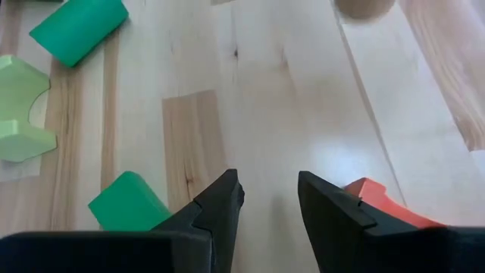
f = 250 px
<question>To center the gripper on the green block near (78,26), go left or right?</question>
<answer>Left</answer>
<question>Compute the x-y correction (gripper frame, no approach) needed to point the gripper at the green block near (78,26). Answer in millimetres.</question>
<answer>127mm to the left, then 69mm up</answer>
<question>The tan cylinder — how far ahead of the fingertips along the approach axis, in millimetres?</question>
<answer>About 98mm</answer>
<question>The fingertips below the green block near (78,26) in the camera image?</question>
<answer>Yes</answer>
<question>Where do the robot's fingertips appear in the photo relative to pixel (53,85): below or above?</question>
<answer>Below</answer>
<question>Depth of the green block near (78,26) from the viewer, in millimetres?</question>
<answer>About 168mm</answer>
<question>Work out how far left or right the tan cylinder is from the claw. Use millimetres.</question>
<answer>70mm to the right</answer>
